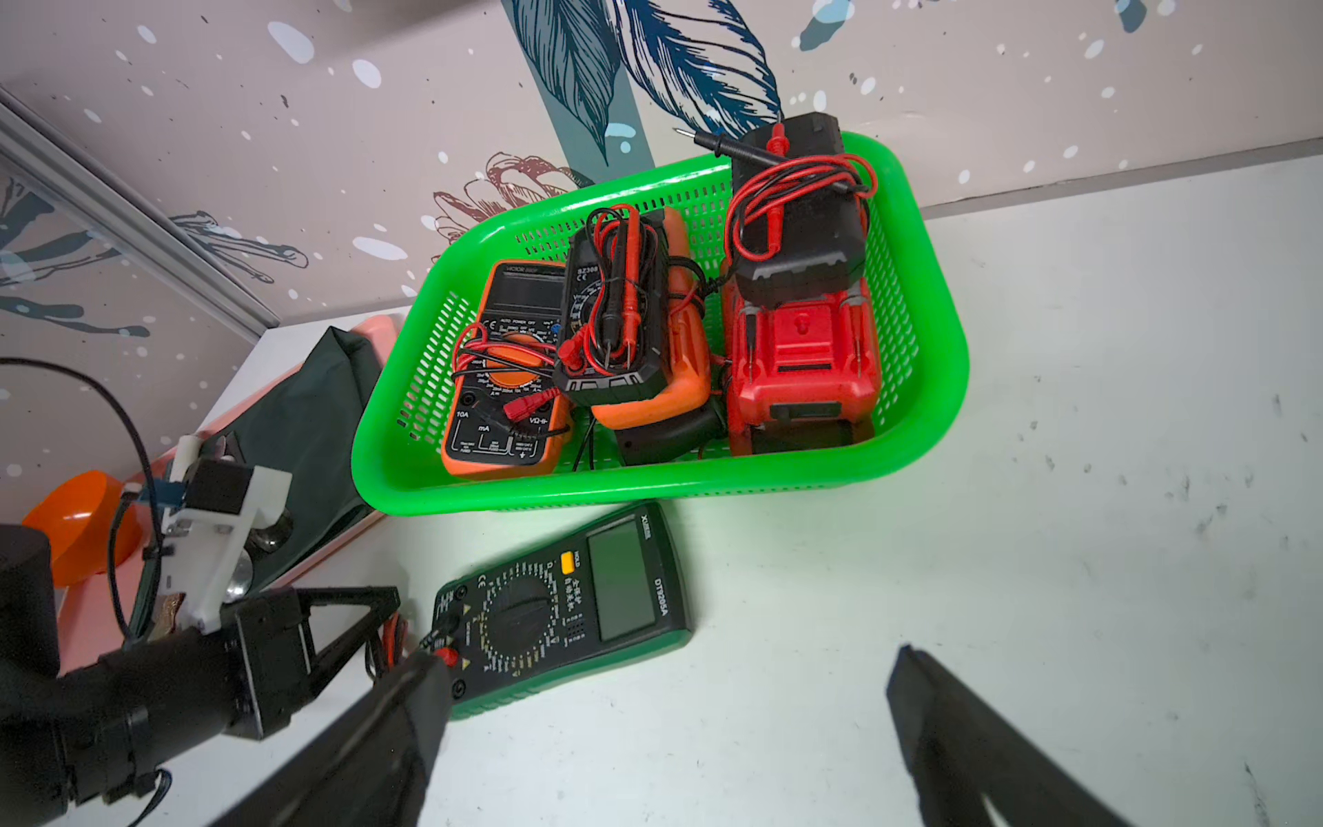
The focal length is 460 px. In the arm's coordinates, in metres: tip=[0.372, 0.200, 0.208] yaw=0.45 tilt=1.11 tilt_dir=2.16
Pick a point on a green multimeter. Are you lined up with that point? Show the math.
Green multimeter: at (576, 610)
Where the gripper would land if lowered vertically: (763, 736)
Error right in the picture ≈ -0.104 m
Error up in the picture ≈ 0.060 m
Picture right, in the arm's axes = (cos(yaw), sin(yaw)) = (cos(0.45), sin(0.45)) = (0.900, 0.435)
Picture up, in the arm's axes = (-sin(yaw), cos(yaw)) = (-0.435, 0.900)
Move = error right * picture right + error up * picture up = -0.104 * (0.900, 0.435) + 0.060 * (-0.435, 0.900) = (-0.120, 0.009) m
Target = tip + move = (0.372, 0.200) + (-0.120, 0.009) = (0.252, 0.209) m
Distance to move = sqrt((-0.120)^2 + 0.009^2) = 0.120 m
Lined up (within 0.02 m)? 0.120 >= 0.02, so no
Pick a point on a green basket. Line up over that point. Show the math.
Green basket: at (402, 477)
Where the gripper would land if lowered vertically: (763, 736)
Error right in the picture ≈ -0.214 m
Error up in the picture ≈ 0.131 m
Picture right, in the arm's axes = (cos(yaw), sin(yaw)) = (cos(0.45), sin(0.45)) = (0.900, 0.435)
Picture up, in the arm's axes = (-sin(yaw), cos(yaw)) = (-0.435, 0.900)
Move = error right * picture right + error up * picture up = -0.214 * (0.900, 0.435) + 0.131 * (-0.435, 0.900) = (-0.250, 0.025) m
Target = tip + move = (0.372, 0.200) + (-0.250, 0.025) = (0.122, 0.225) m
Distance to move = sqrt((-0.250)^2 + 0.025^2) = 0.251 m
Lined up already (within 0.02 m)? 0.251 >= 0.02, so no
